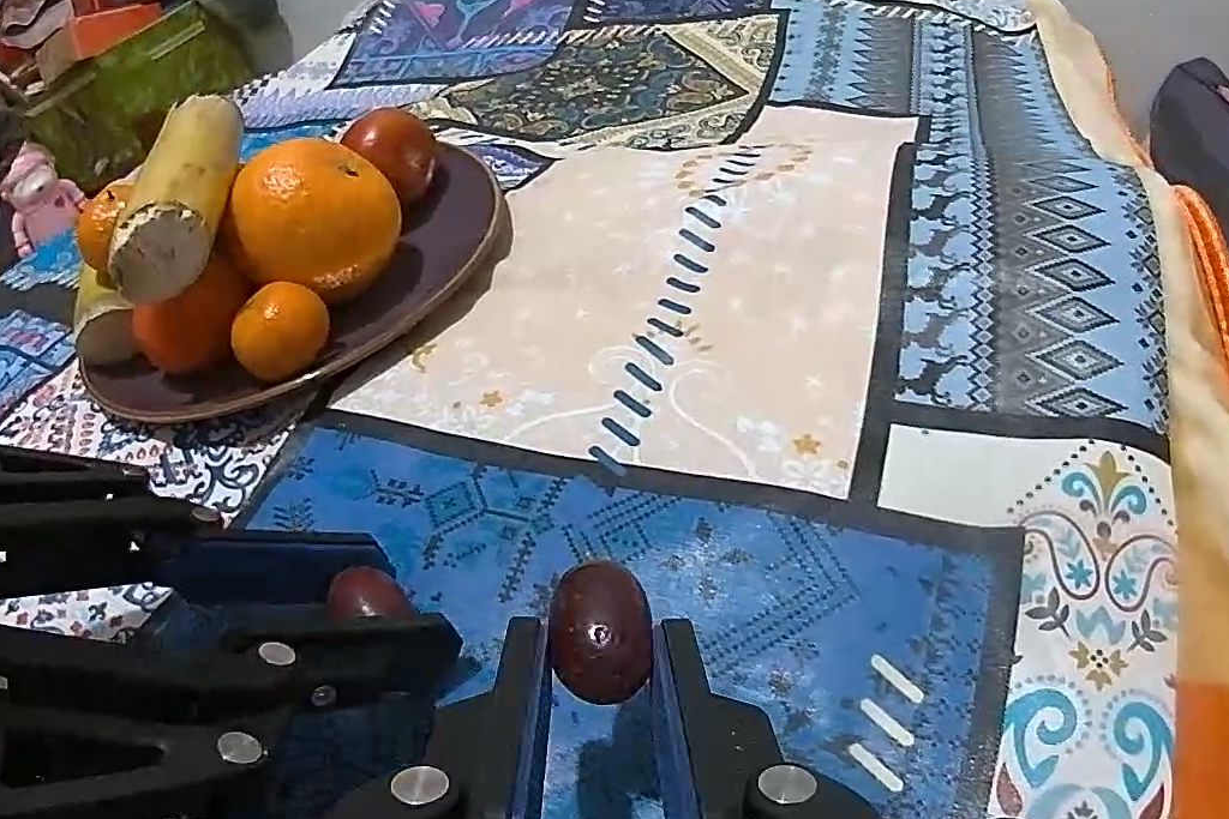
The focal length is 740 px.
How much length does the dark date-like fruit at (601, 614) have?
1 inch.

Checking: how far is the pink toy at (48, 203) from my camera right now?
33 inches.

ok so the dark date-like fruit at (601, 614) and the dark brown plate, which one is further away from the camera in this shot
The dark brown plate.

